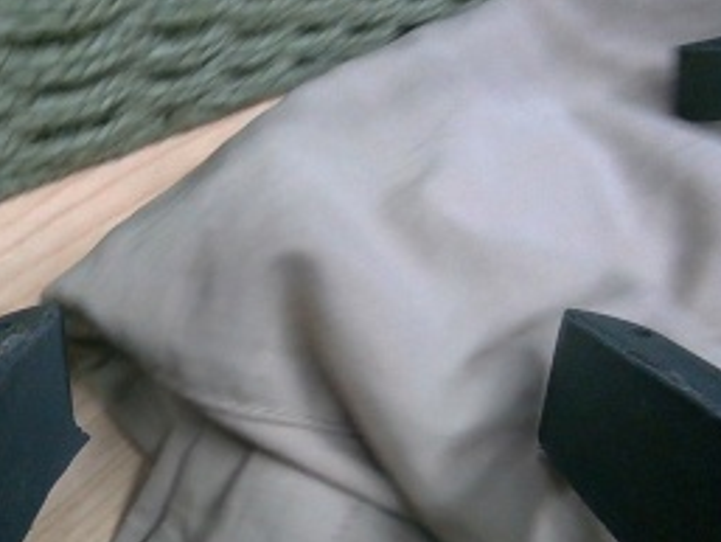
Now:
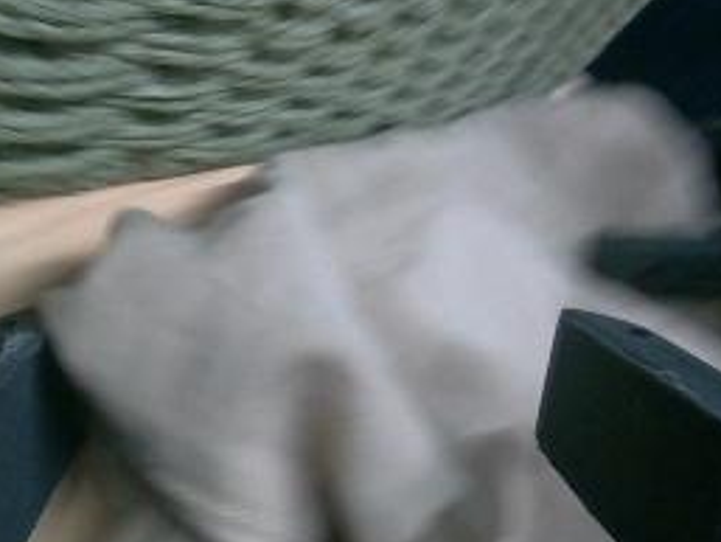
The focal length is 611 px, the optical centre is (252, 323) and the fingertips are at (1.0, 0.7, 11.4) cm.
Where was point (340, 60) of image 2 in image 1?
out of view
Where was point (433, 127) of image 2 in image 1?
[467, 12]
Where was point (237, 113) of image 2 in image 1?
[250, 53]
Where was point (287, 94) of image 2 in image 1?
[295, 22]
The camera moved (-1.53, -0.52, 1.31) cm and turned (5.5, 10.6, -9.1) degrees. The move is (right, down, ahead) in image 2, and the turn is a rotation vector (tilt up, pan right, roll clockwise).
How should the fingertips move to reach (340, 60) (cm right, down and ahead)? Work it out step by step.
Match in image 1: out of view, so can't triangulate
Depth by eye: about 14.6 cm
Right of the camera = (x - centre x) * depth / focal length = (340 - 252) * 14.6 / 611 = 2.1 cm
Down from the camera = (y - centre y) * depth / focal length = (60 - 323) * 14.6 / 611 = -6.3 cm
From the fingertips = (right, down, depth) - fingertips = (2.1, -6.3, 14.6) - (1.0, 0.7, 11.4) = (1.1, -7.0, 3.2) cm
Would the fingertips close on that exact spot? no
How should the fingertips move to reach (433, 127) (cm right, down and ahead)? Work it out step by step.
Match in image 1: (467, 12)
Lens distortion: small
Corrected for the turn = (467, 12) rotated by (-5.5, -10.6, 9.1) degrees = (378, 121)
Disparity in x = 378 - 433 = -55 px
Pixels from centre = 378 - 252 = 126 px
Depth = (focal length * move right - pixels from centre * move ahead) / disparity = (611 * (-1.53) - 126 * 1.31) / (-55) = (-934.83 - 165.06) / (-55) = -1099.89 / (-55) = 20.0 cm
Right of the camera = (x - centre x) * depth / focal length = (433 - 252) * 20.0 / 611 = 5.9 cm
Down from the camera = (y - centre y) * depth / focal length = (127 - 323) * 20.0 / 611 = -6.4 cm
From the fingertips = (right, down, depth) - fingertips = (5.9, -6.4, 20.0) - (1.0, 0.7, 11.4) = (4.9, -7.1, 8.6) cm
Would the fingertips close on that exact spot? no
